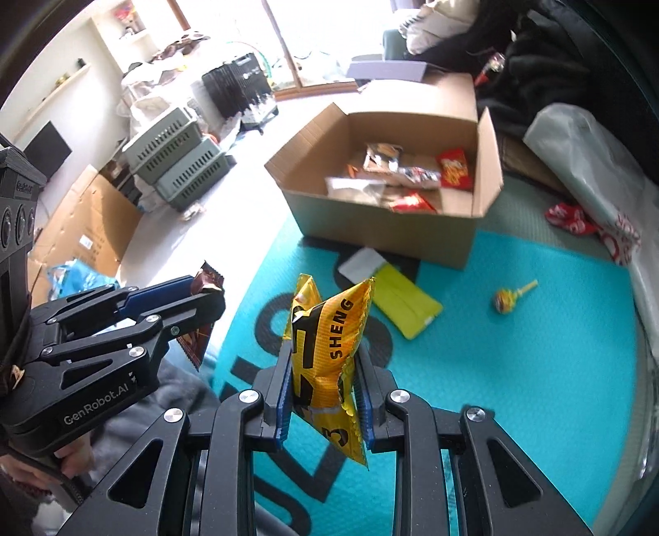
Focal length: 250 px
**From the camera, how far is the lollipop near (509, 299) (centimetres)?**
21.5 centimetres

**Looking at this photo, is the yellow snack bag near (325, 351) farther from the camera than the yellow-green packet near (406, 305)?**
no

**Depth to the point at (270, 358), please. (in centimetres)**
28.3 centimetres

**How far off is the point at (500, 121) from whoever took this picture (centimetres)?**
28.4 centimetres

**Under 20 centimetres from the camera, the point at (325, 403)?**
yes

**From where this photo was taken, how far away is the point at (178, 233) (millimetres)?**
1231 millimetres

